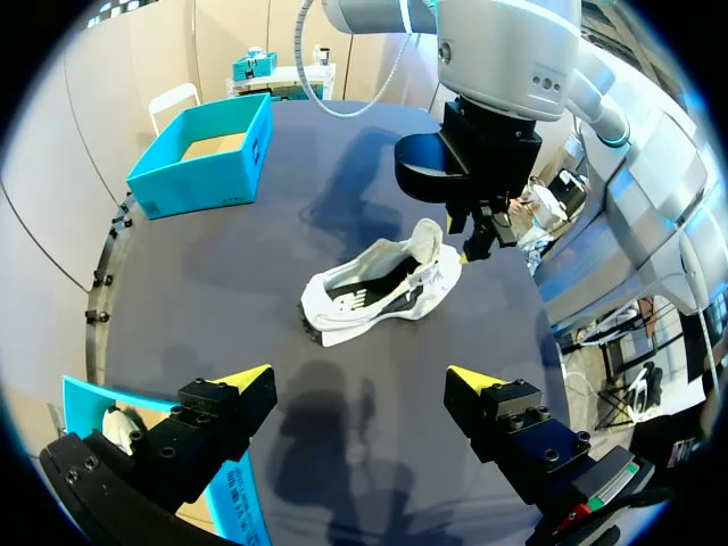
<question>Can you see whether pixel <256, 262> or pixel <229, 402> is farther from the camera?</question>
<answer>pixel <256, 262></answer>
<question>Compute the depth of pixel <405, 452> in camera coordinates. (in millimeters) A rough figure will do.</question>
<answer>about 288 mm</answer>
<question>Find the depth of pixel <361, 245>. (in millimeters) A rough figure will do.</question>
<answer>about 454 mm</answer>
